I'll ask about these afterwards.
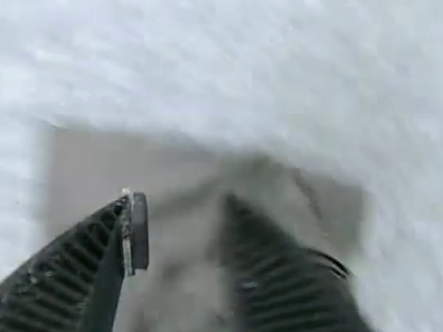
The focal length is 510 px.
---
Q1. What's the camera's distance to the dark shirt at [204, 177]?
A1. roughly 29.1 centimetres

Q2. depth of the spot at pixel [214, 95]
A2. roughly 28.9 centimetres

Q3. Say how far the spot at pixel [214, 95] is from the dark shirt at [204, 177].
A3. roughly 4.7 centimetres

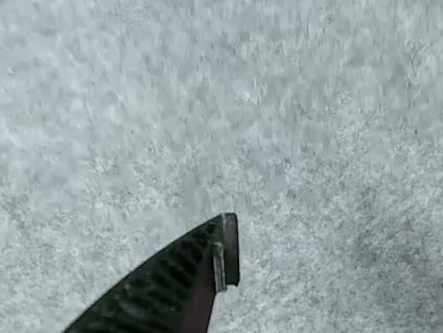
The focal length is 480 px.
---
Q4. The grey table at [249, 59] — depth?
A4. roughly 21.6 centimetres

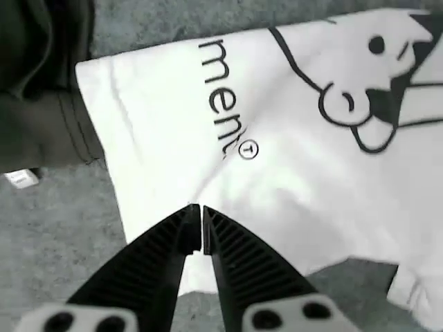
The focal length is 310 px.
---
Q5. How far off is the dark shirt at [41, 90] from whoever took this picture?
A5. roughly 16.2 centimetres

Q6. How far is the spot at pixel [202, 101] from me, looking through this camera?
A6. roughly 16.6 centimetres

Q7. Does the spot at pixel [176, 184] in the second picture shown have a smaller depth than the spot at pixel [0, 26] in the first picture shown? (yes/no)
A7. yes

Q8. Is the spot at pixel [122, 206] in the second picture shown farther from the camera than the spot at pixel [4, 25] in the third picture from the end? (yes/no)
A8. no

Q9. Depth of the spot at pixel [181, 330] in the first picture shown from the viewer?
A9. roughly 29.6 centimetres

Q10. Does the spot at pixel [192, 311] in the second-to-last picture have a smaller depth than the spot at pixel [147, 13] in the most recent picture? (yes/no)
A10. yes

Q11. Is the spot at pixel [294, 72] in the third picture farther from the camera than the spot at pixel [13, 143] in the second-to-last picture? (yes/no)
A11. no

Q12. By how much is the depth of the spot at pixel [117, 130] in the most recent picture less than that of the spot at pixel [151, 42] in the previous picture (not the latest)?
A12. 4.5 centimetres

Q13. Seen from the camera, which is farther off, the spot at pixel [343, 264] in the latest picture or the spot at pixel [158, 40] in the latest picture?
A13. the spot at pixel [343, 264] in the latest picture

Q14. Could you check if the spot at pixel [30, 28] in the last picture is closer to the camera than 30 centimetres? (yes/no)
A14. yes

